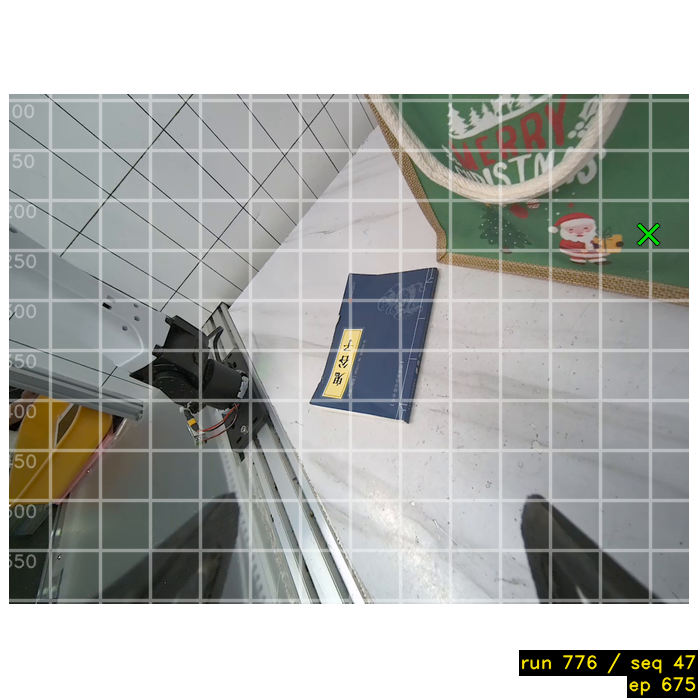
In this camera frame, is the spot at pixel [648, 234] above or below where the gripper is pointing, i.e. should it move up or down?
up

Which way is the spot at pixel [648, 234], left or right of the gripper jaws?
right

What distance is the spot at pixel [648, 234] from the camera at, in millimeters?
~205mm

